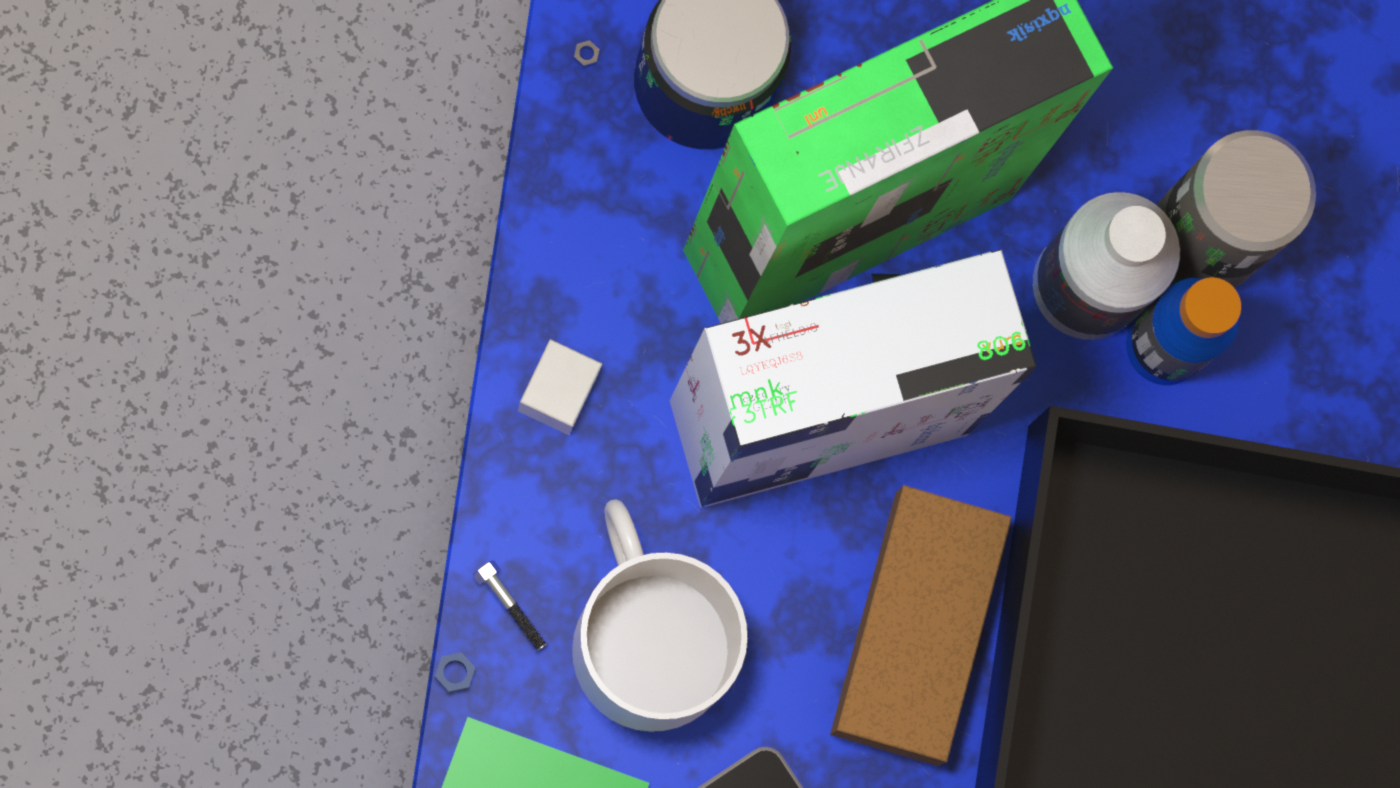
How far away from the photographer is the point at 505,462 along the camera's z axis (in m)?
1.97

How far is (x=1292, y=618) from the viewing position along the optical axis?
199.2cm

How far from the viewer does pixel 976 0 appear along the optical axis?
6.695 feet

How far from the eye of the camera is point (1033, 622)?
197.8cm

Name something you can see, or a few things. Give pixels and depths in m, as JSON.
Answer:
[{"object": "box", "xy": [890, 153], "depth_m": 1.725}, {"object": "bottle", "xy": [1106, 266], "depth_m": 1.907}]

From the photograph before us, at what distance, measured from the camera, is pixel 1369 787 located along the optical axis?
197.9cm

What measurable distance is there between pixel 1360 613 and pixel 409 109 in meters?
0.92

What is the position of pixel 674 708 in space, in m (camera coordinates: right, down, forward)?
(-0.014, 0.170, 1.951)

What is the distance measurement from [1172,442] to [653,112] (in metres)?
0.34

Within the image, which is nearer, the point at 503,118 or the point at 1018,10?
the point at 1018,10

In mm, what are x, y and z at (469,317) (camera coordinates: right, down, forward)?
(-167, -56, 2614)

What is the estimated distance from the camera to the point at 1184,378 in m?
1.99

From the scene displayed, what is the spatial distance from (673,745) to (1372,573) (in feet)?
1.32

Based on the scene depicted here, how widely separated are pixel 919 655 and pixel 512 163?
0.35 m

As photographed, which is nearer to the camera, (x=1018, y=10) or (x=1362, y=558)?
(x=1018, y=10)

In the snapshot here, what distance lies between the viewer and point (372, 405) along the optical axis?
2596 mm

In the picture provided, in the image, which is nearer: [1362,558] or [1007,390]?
[1007,390]

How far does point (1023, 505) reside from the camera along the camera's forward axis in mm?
1967
